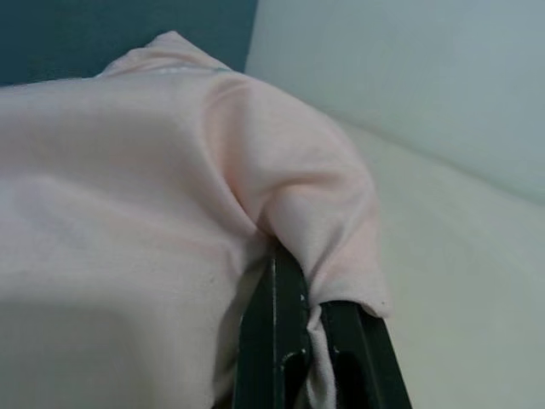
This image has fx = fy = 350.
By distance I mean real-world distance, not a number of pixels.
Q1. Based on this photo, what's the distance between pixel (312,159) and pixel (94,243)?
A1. About 5.9 cm.

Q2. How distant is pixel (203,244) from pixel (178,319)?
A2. About 2.1 cm.

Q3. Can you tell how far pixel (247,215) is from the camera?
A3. About 9.5 cm.

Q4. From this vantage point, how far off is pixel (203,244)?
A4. About 9.2 cm.

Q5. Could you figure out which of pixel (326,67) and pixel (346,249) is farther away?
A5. Pixel (326,67).

